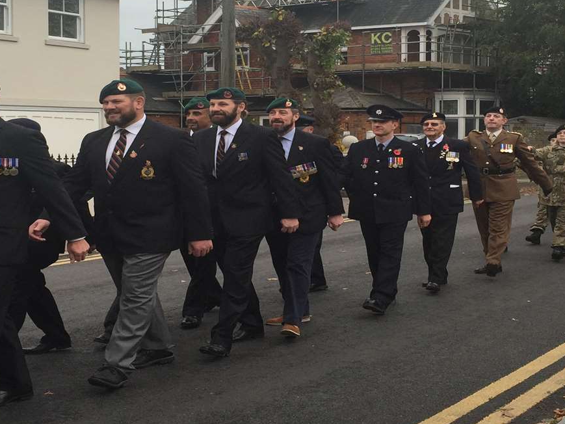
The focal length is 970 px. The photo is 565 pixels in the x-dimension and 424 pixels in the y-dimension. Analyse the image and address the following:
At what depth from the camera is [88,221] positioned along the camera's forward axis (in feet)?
24.7

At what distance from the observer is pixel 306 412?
6.12 metres

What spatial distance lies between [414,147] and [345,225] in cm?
851

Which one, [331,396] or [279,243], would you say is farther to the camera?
[279,243]

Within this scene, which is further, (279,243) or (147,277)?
(279,243)

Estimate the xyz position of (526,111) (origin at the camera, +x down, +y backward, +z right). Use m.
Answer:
(-5.76, -55.23, 13.99)

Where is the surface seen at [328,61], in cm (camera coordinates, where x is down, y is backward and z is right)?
(-574, -3663, 174)

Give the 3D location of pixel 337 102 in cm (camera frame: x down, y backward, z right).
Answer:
(-470, -4130, 234)

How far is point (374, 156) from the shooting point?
9557 millimetres

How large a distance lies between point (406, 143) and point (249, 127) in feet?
7.13

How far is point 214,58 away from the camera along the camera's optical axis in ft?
175

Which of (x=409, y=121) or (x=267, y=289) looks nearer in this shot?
(x=267, y=289)

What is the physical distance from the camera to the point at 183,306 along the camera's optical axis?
9345 millimetres

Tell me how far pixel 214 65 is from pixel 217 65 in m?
1.03

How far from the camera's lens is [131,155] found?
6.66 metres

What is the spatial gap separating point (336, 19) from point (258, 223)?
151 ft

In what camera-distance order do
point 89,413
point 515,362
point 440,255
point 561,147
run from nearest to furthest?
1. point 89,413
2. point 515,362
3. point 440,255
4. point 561,147

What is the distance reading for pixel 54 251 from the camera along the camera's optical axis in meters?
7.12

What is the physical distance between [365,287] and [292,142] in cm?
274

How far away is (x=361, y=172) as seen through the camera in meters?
9.60

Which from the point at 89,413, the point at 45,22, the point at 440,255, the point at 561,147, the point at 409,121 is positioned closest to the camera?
the point at 89,413

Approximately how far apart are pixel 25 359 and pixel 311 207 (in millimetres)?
2969

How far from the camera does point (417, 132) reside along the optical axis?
41.6m
